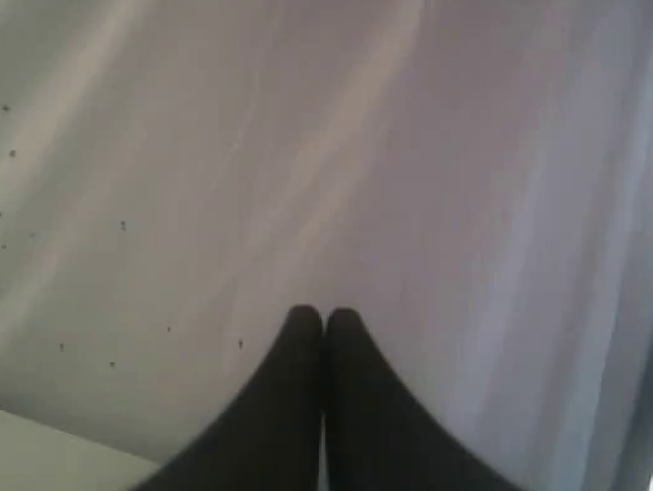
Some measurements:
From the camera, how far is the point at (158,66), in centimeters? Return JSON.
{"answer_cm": 80.4}

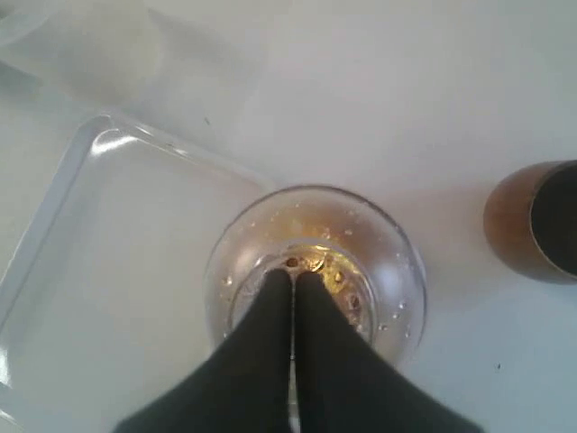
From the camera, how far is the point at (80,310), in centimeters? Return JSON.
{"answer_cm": 34.6}

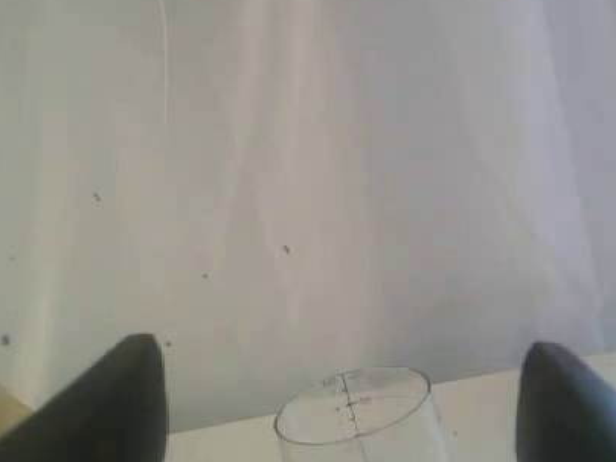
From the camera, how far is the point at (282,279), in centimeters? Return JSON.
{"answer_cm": 79.3}

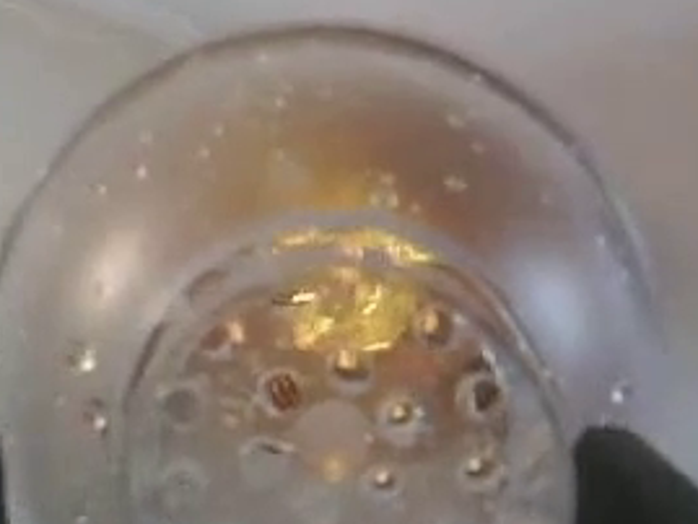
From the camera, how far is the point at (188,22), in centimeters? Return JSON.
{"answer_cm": 33.0}

